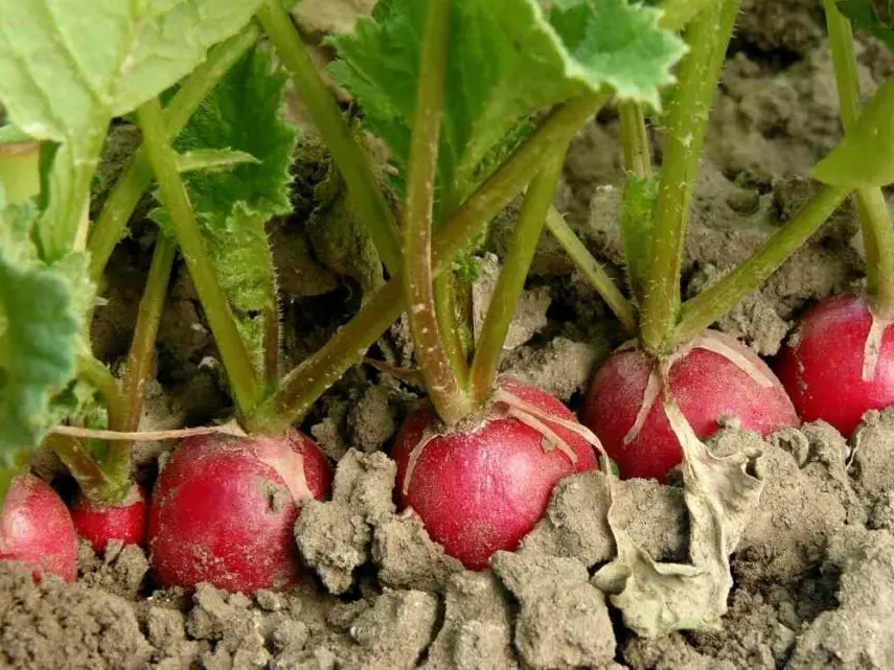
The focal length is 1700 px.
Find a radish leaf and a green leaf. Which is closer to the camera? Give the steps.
Radish leaf: pixel (880, 136), depth ≈ 23.4 cm
Green leaf: pixel (248, 136), depth ≈ 25.8 cm
Compare the depths: 23.4 < 25.8
Answer: radish leaf
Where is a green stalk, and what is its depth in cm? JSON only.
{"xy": [685, 165], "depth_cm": 25.4}
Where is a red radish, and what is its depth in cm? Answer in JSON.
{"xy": [693, 391], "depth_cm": 26.7}
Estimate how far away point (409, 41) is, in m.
0.229
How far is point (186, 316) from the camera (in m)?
0.291
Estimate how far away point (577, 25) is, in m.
0.210
